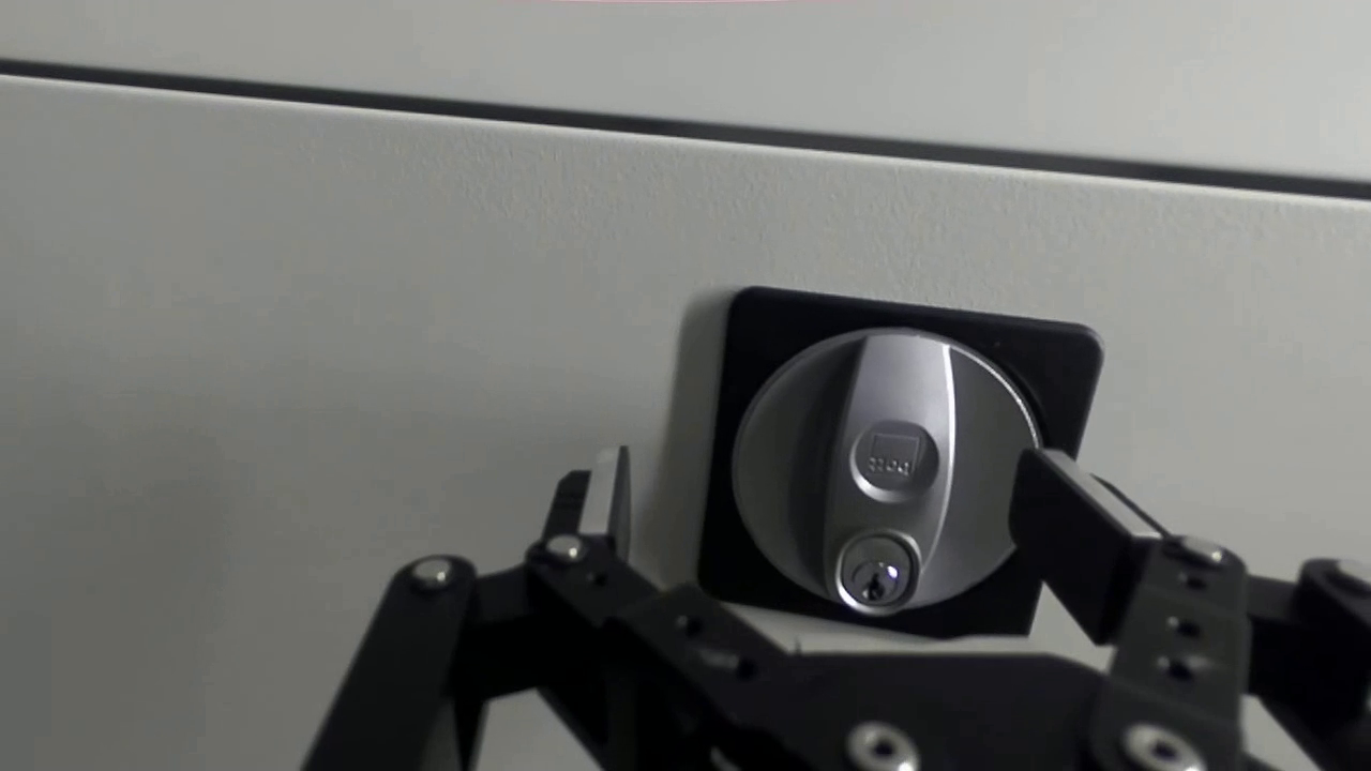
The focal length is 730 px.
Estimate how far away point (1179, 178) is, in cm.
18.9
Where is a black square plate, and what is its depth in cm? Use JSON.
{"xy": [1045, 348], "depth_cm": 18.1}
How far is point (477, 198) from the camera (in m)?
0.204
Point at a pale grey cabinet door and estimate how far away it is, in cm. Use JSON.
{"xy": [321, 321], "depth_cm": 21.6}
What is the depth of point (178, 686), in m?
0.250
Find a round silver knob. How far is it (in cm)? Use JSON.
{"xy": [900, 402], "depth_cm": 18.0}
